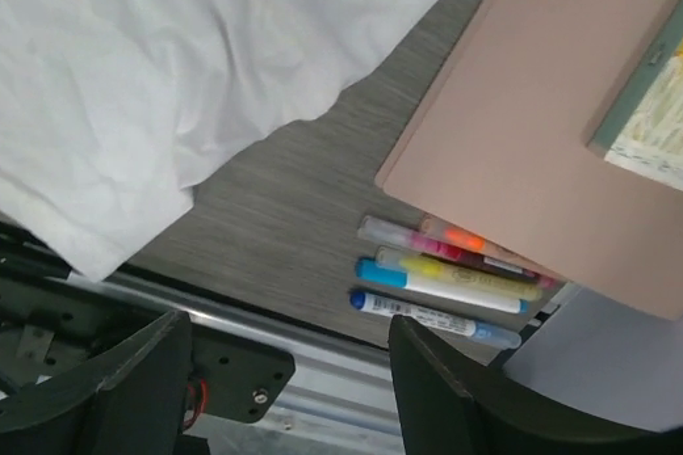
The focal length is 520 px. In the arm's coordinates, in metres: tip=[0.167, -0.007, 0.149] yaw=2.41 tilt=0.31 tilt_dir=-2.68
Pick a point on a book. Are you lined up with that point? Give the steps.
Book: pixel (656, 134)
Where the gripper would land: (261, 142)
Gap right in the image ≈ 0.191 m
Gap up in the image ≈ 0.012 m
Image right, in the arm's axes = (cos(yaw), sin(yaw)) = (cos(2.41), sin(2.41)) = (-0.744, 0.668)
Image up, in the arm's axes = (-sin(yaw), cos(yaw)) = (-0.668, -0.744)
Move = gap right × image right + gap up × image up = 0.191 × (-0.744, 0.668) + 0.012 × (-0.668, -0.744) = (-0.150, 0.119) m
Target = tip + move = (0.167, -0.007) + (-0.150, 0.119) = (0.017, 0.112) m
Distance to move = √((-0.150)² + 0.119²) = 0.191 m
Lined up (within 0.02 m)? 0.191 ≥ 0.02, so no
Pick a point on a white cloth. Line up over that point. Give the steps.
White cloth: pixel (75, 79)
Where the gripper would land: (261, 142)
Gap right in the image ≈ -0.084 m
Gap up in the image ≈ 0.035 m
Image right, in the arm's axes = (cos(yaw), sin(yaw)) = (cos(2.41), sin(2.41)) = (-0.744, 0.668)
Image up, in the arm's axes = (-sin(yaw), cos(yaw)) = (-0.668, -0.744)
Move = gap right × image right + gap up × image up = -0.084 × (-0.744, 0.668) + 0.035 × (-0.668, -0.744) = (0.039, -0.082) m
Target = tip + move = (0.167, -0.007) + (0.039, -0.082) = (0.206, -0.089) m
Distance to move = √(0.039² + (-0.082)²) = 0.091 m
Already lined up (within 0.02 m)? 0.091 ≥ 0.02, so no
